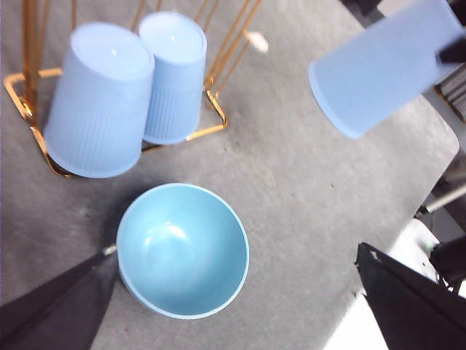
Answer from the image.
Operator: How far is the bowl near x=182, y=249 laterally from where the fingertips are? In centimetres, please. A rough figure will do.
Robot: Left: 6 centimetres
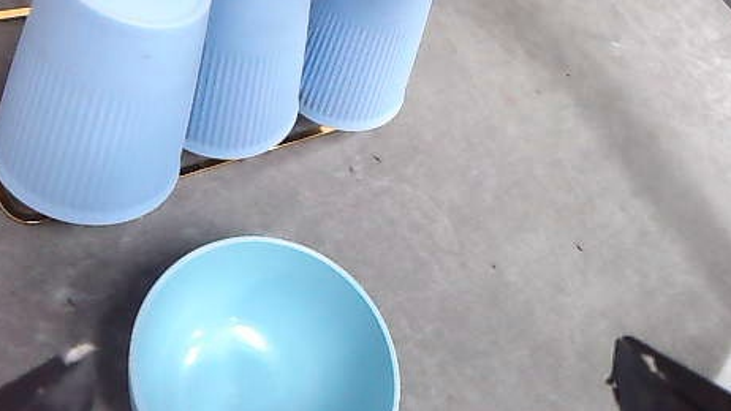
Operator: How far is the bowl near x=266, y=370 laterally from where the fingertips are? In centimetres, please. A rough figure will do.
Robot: Left: 4 centimetres
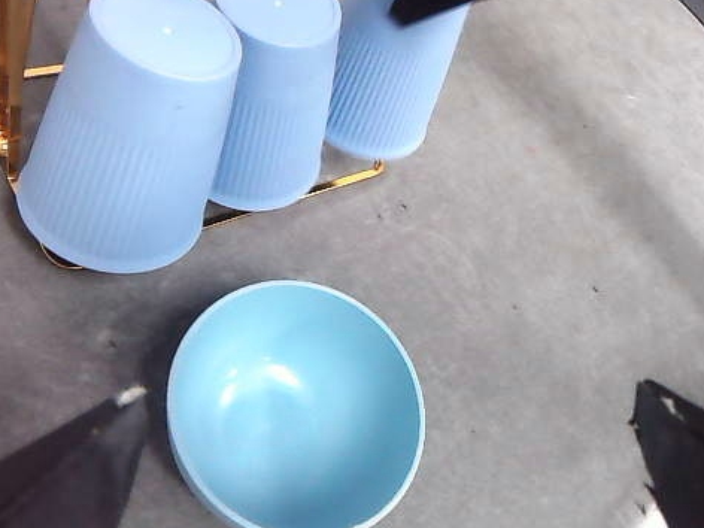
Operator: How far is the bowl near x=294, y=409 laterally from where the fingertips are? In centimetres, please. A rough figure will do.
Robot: Left: 5 centimetres
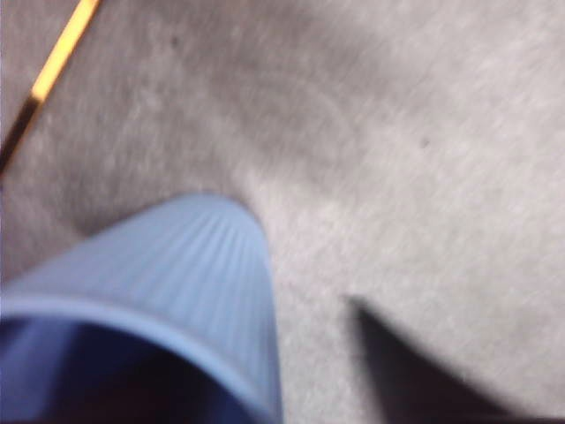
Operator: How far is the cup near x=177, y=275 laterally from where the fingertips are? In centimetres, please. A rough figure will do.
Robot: Left: 4 centimetres
